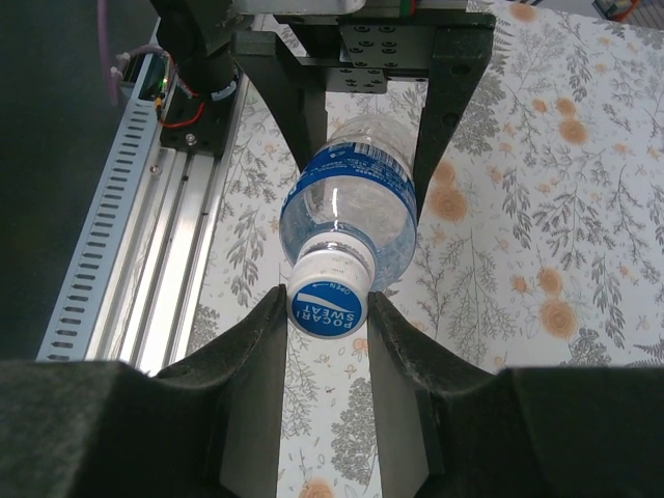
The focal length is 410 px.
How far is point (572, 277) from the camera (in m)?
0.461
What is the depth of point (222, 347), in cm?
8.9
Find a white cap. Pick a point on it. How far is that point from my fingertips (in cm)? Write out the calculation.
Where the fingertips would meet: at (329, 299), depth ≈ 14.9 cm
White cap: at (330, 280), depth ≈ 13.6 cm
Ahead = object depth − fingertip depth = 13.6 − 14.9 = -1.3 cm
Right of the fingertips ≈ 0.1 cm
Down from the fingertips ≈ -0.8 cm
Distance = √(ahead² + right² + down²) = √((-1.3)² + 0.1² + (-0.8)²) = 1.5 cm
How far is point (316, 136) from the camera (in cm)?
23.4
